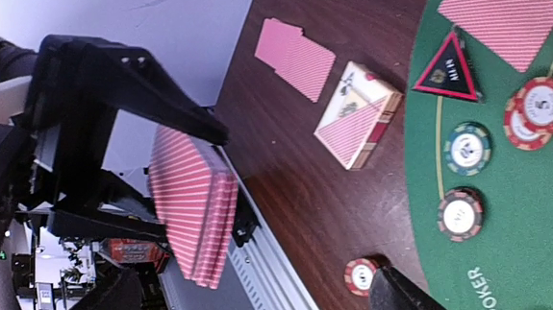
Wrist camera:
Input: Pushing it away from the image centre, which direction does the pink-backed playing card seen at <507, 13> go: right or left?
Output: right
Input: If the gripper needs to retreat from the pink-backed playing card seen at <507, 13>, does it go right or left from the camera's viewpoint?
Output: left
